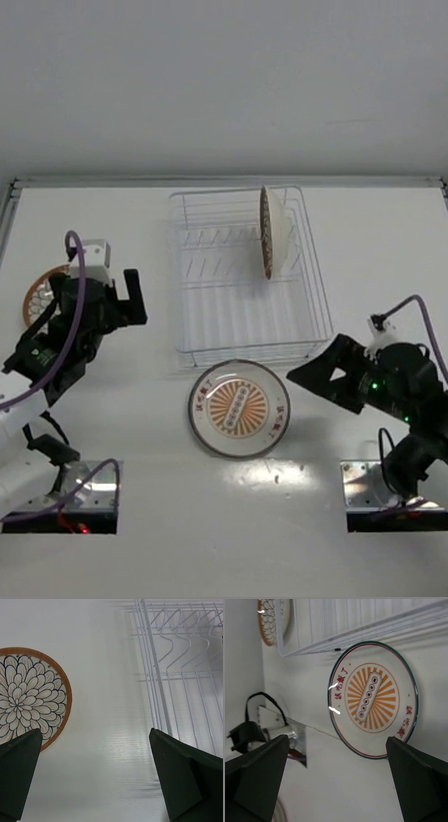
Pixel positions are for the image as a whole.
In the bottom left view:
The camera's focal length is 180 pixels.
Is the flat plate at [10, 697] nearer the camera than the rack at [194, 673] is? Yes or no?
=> Yes.
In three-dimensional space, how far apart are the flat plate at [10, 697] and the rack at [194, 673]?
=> 37.2 cm.
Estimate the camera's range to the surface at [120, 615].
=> 41.2 cm.
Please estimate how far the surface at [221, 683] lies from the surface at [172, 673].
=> 10.8 cm.
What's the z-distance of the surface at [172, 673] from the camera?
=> 38.7 cm.
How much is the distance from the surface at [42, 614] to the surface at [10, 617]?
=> 6.6 cm.
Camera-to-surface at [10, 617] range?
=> 37.6 cm.
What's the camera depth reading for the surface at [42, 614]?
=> 38.8 cm.
